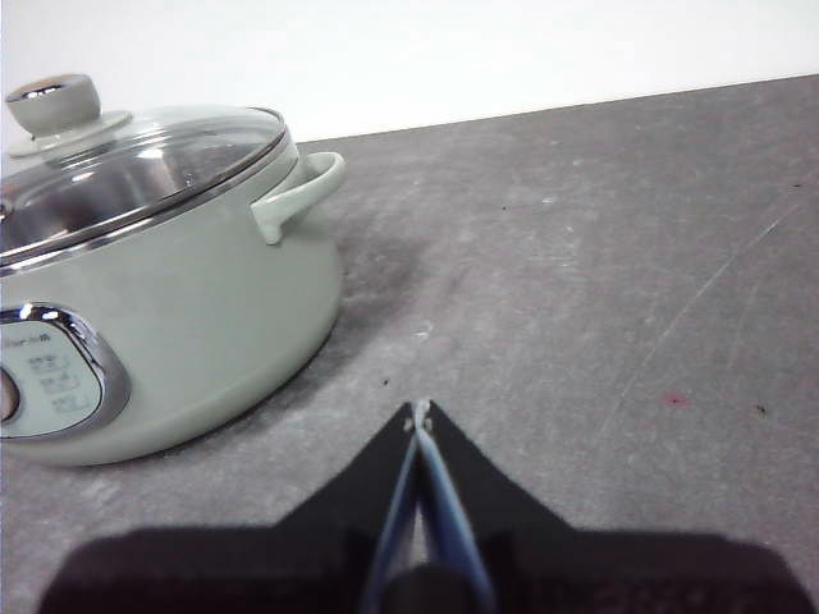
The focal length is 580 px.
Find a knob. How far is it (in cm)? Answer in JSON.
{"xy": [53, 105], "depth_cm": 31.1}
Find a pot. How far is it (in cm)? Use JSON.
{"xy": [172, 267], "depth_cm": 27.7}
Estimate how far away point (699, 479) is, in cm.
24.9
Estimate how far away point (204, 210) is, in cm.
28.3
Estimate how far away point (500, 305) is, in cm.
39.3
